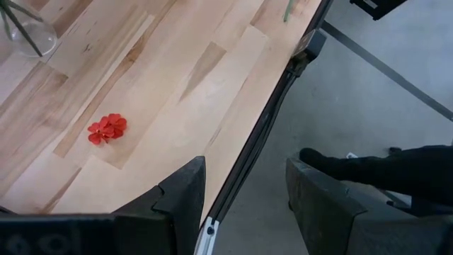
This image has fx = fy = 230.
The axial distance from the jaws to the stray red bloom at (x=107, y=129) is eight inches.
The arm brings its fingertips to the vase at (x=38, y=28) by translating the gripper eleven inches left, three inches up and ten inches forward.
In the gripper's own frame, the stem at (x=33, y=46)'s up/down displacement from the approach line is two inches up.
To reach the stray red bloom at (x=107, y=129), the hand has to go left.
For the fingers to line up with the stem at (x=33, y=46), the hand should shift eleven inches left.
